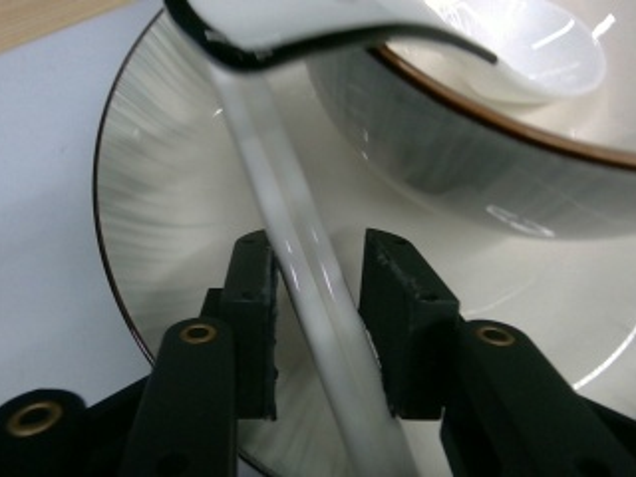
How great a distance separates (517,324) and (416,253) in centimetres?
5.0

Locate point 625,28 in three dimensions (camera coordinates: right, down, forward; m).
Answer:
(0.085, -0.058, 0.127)

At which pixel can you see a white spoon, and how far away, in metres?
(309, 279), 0.090 metres

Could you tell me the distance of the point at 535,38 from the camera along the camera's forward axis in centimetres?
12.5

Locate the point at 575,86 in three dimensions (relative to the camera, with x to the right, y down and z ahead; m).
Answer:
(0.070, -0.042, 0.123)

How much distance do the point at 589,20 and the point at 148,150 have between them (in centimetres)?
13.0

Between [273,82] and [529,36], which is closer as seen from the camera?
[529,36]

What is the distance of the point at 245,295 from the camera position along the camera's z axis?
0.073 m

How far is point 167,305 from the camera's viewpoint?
0.102 metres

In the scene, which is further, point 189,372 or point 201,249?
point 201,249

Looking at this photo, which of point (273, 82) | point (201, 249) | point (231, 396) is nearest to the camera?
point (231, 396)

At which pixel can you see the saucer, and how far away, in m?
(169,229), 0.115 m

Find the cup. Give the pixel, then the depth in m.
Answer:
(497, 150), 0.063 m

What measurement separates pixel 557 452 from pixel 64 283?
0.124m

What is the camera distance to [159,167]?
0.118 meters

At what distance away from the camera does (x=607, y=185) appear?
6.4cm

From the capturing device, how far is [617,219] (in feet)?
0.244

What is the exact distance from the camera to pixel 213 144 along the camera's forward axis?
0.130 meters

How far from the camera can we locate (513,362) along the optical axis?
2.49 inches
